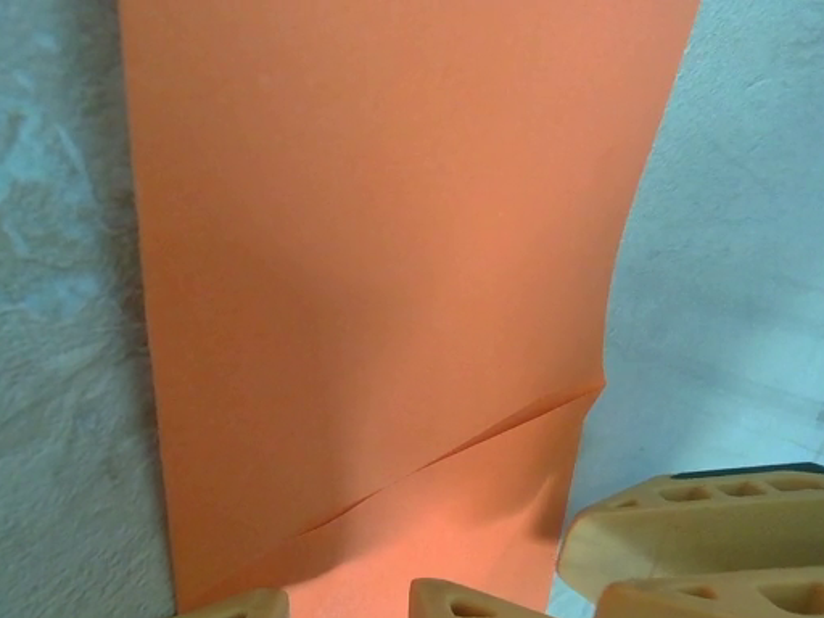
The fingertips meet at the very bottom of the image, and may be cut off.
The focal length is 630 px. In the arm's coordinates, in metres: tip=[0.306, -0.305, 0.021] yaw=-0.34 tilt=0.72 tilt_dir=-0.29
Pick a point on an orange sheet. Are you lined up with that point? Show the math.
Orange sheet: at (387, 184)
Going straight down, the gripper lands at: (320, 591)
Offset right in the image ≈ 0.011 m
Offset up in the image ≈ 0.060 m
Image right, in the arm's axes = (cos(yaw), sin(yaw)) = (cos(-0.34), sin(-0.34)) = (0.943, -0.333)
Image up, in the arm's axes = (-sin(yaw), cos(yaw)) = (0.333, 0.943)
Move = offset right × image right + offset up × image up = 0.011 × (0.943, -0.333) + 0.060 × (0.333, 0.943) = (0.030, 0.053) m
New position = tip + move = (0.306, -0.305) + (0.030, 0.053) = (0.336, -0.252) m
Distance to move = √(0.030² + 0.053²) = 0.061 m
Lined up (within 0.02 m)? 0.061 ≥ 0.02, so no
